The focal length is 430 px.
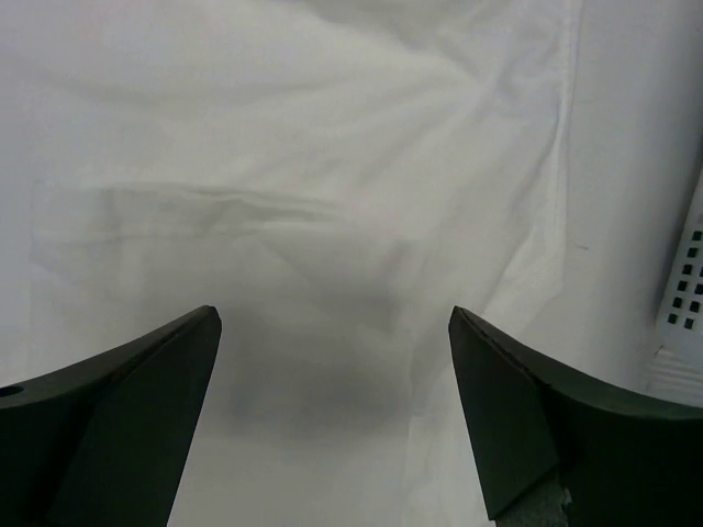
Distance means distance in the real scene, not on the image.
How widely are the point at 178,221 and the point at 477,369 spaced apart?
160 mm

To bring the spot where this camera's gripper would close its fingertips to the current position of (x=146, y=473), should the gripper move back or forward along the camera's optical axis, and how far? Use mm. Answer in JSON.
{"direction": "back", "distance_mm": 52}

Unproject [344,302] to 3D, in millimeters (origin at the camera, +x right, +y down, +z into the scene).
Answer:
(-4, 18, 236)

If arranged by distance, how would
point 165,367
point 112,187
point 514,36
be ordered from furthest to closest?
point 514,36
point 112,187
point 165,367

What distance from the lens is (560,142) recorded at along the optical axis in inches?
9.77

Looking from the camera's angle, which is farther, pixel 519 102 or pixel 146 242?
pixel 519 102

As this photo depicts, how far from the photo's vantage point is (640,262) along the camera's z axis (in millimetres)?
272

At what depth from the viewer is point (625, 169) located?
26.0 cm

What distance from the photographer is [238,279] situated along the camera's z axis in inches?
8.73

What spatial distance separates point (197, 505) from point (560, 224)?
263 mm

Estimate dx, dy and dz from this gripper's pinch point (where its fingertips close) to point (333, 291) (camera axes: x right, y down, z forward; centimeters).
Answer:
(-0.4, -0.5, 8.4)

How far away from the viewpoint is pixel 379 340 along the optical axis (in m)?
0.243

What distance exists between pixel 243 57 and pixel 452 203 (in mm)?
131

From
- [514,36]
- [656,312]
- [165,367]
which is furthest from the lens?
[656,312]

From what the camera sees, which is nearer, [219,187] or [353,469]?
[219,187]

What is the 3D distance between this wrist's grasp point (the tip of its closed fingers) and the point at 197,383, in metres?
0.048

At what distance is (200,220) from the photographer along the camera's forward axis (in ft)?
0.700

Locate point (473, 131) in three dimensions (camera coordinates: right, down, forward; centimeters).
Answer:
(6.7, -7.7, 23.7)

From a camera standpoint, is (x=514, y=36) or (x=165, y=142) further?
(x=514, y=36)

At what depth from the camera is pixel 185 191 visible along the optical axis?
0.210m

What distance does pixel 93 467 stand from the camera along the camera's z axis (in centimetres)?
7.8

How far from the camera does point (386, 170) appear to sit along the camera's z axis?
23.0cm

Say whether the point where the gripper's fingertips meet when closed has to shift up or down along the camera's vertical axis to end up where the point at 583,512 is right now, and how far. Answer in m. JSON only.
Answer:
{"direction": "down", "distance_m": 0.023}

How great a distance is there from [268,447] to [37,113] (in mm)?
200

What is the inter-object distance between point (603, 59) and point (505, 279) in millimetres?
139

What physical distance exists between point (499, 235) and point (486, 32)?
0.363 ft

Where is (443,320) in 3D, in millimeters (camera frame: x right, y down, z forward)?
(53, 29, 249)
